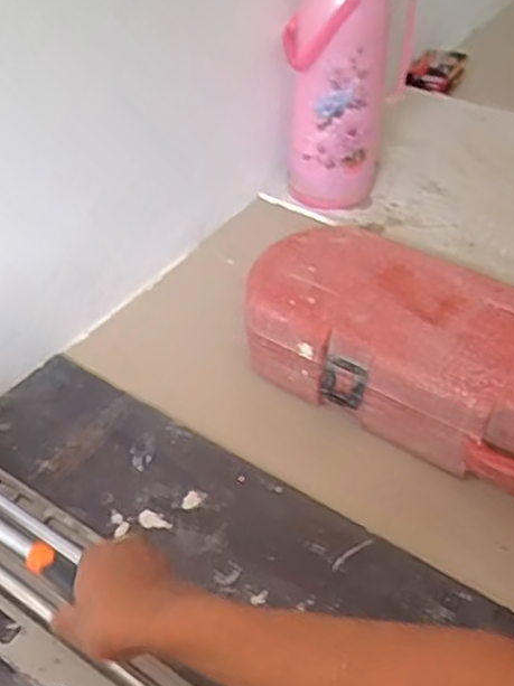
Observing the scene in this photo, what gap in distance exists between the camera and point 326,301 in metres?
0.816

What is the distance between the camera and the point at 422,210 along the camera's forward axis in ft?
3.873

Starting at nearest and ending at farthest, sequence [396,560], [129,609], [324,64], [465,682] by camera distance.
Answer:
[465,682] → [129,609] → [396,560] → [324,64]

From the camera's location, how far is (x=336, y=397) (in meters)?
0.820

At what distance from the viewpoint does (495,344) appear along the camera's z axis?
761 mm

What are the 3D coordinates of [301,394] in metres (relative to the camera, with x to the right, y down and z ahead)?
(0.053, 0.064, 0.851)

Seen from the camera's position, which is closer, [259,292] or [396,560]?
[396,560]

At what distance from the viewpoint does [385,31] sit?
1.060 meters

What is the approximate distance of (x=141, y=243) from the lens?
1199mm

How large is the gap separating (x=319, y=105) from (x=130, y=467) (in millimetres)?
599

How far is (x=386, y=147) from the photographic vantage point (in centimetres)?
126.3

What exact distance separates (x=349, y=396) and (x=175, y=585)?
40.5 centimetres

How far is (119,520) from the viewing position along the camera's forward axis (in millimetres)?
738

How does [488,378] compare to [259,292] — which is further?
[259,292]

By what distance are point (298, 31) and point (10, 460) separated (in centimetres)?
72.4

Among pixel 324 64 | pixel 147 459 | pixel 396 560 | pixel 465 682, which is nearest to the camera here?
pixel 465 682

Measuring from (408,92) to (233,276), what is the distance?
0.580 meters

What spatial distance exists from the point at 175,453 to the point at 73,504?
0.422 feet

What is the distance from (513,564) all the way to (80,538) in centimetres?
46.2

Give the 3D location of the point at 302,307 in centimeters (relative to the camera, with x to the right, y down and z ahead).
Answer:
(5.1, -3.7, 81.1)

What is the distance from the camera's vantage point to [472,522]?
76.8 centimetres

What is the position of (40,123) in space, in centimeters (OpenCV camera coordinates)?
(-31.6, -31.4, 106.1)

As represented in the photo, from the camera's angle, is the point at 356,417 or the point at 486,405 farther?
the point at 356,417
